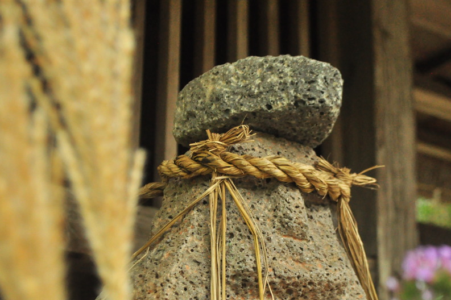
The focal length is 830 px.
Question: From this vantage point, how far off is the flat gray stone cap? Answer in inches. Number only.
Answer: 34.3

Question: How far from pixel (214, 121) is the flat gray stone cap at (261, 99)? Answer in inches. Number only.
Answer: 2.2

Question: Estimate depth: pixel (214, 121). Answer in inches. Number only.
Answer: 34.8

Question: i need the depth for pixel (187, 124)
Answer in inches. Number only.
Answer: 35.9

